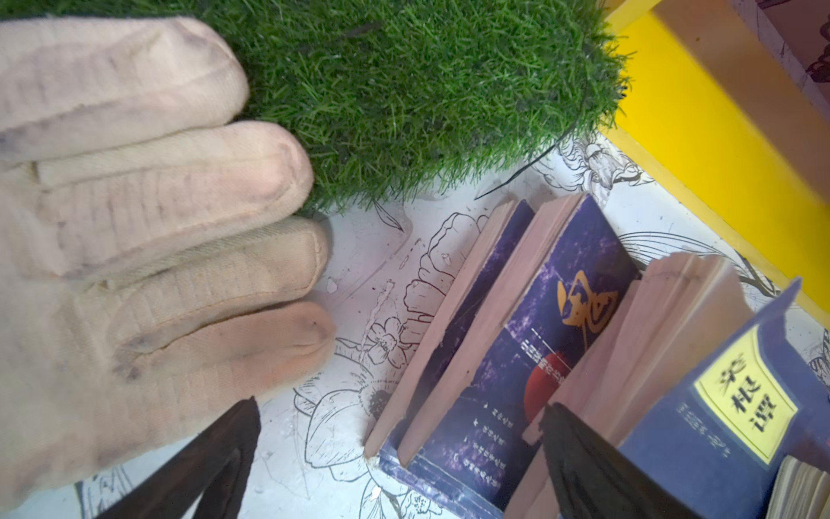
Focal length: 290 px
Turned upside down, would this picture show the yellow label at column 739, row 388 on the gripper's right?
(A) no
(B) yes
A
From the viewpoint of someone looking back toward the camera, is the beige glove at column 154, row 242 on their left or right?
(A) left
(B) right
B
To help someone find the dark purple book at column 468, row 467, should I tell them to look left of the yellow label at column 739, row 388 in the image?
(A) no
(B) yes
B
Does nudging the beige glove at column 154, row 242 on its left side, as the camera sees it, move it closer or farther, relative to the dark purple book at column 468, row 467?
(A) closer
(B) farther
A
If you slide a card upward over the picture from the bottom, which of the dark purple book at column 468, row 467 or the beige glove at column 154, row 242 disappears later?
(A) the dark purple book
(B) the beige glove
B
